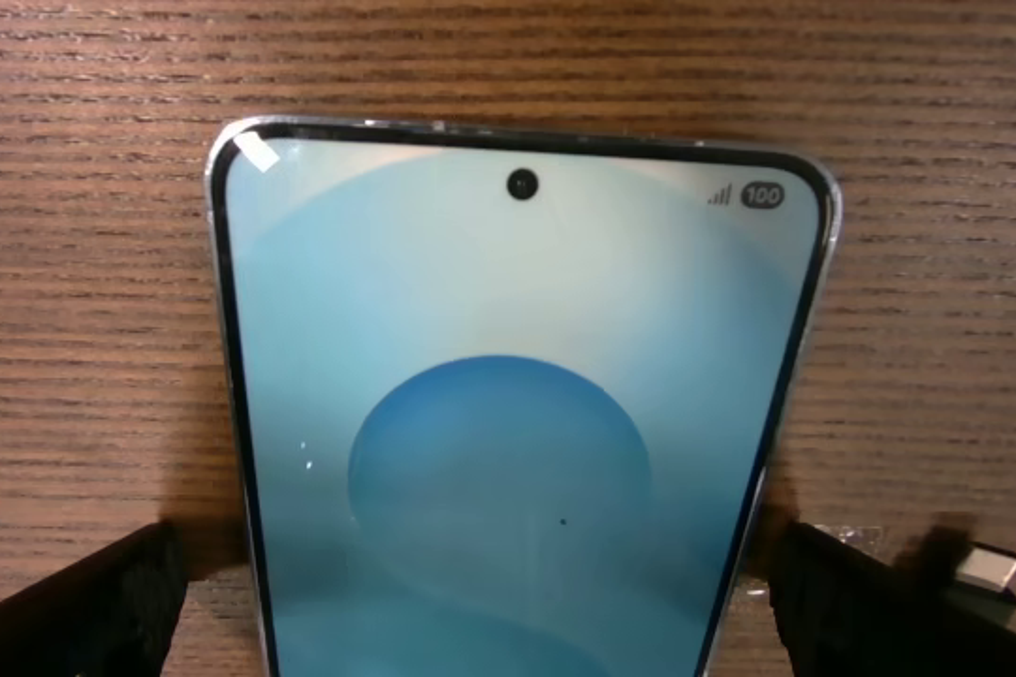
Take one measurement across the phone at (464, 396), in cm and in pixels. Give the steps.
Physical size ≈ 7.3 cm
Edges: (232, 396), (785, 396)
Apparent size = 785 − 232 = 553 px
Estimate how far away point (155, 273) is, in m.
0.080
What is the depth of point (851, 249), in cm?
7.8
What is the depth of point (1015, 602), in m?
0.092
